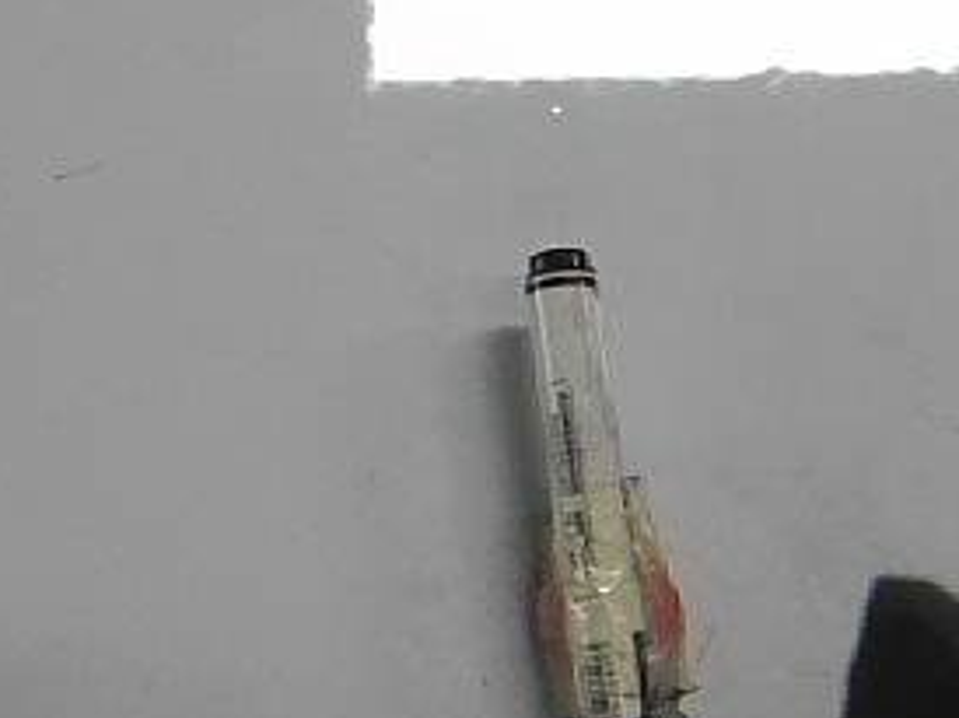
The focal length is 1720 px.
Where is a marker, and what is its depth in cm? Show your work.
Position in the image: (603, 586)
Edge pixels: (539, 611), (677, 586)
Apparent size = sqrt((677 - 539)**2 + (611 - 586)**2) = 140 px
Physical size ~ 2.9 cm
Depth = focal length * physical size / apparent size = 1720 * 2.9 / 140 = 35.6 cm
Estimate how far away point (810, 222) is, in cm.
39.6
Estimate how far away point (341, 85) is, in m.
0.407
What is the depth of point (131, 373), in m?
0.384
